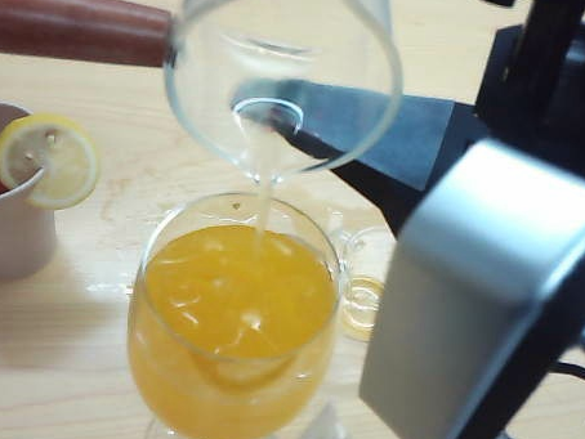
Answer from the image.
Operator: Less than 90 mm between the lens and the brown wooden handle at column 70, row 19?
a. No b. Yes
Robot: a.
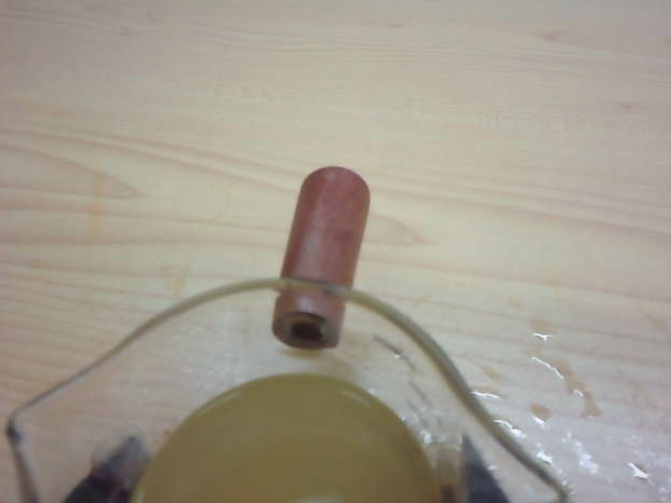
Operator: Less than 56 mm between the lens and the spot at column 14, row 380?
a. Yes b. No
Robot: b.
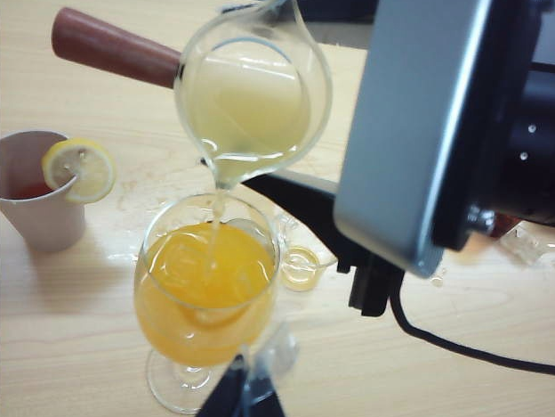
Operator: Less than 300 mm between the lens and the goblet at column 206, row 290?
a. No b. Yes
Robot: b.
